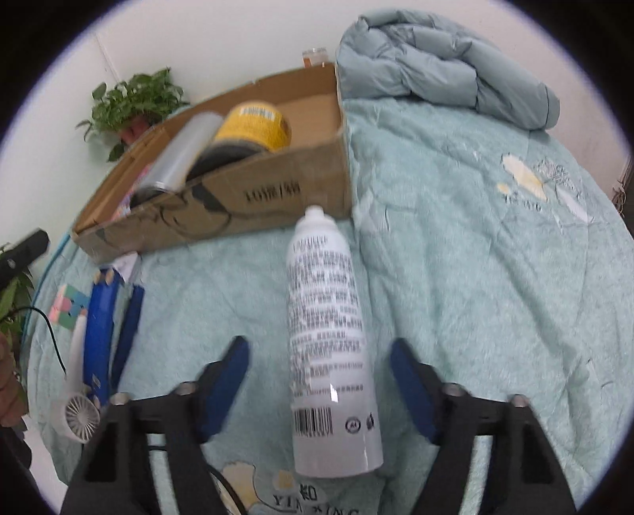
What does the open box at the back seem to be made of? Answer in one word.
Cardboard
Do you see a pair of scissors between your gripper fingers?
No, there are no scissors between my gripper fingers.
Can you tell me whether the spot at x=499, y=373 or the spot at x=495, y=206 is closer to the camera?
spot at x=499, y=373
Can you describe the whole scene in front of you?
A white bottle covered in printed text lies on a pale blue-green quilted surface, between two dark gripper fingers. Behind it is an open box holding a few items, with a leafy potted plant to its left and a rolled-up puffy grey-blue bundle to its right. On the left side there are also a colourful puzzle cube, some blue items and a small white fan-like object.
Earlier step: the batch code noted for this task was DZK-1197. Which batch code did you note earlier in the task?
The batch code I noted earlier was DZK-1197.
how far away is the white spray bottle near x=329, y=345 from the camera in this shot
Answer in centimetres. A rough figure will do. Digits only.
11
